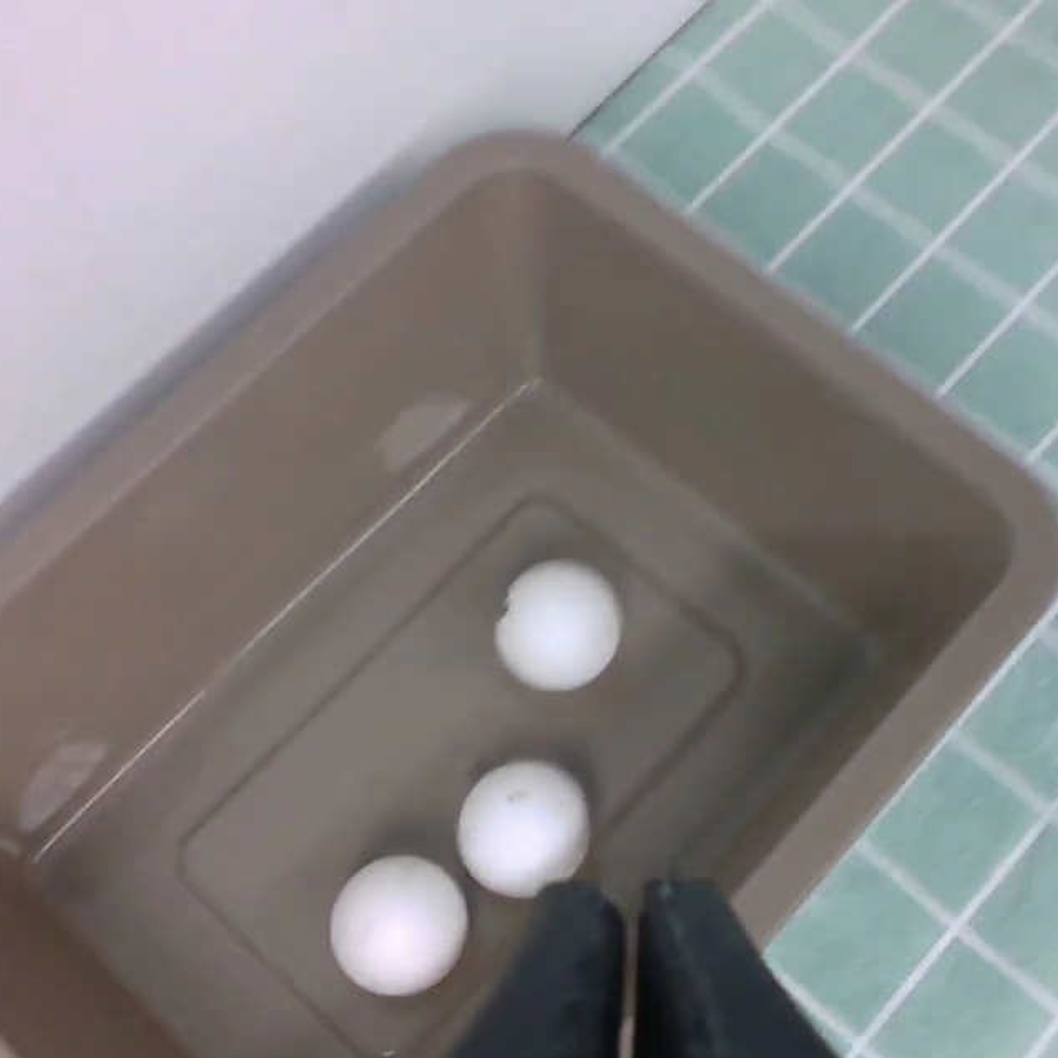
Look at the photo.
The table tennis ball @ (x=397, y=924) is roughly 3.9 cm across.
Measured from the camera, the table tennis ball @ (x=397, y=924) is 42.7 cm away.
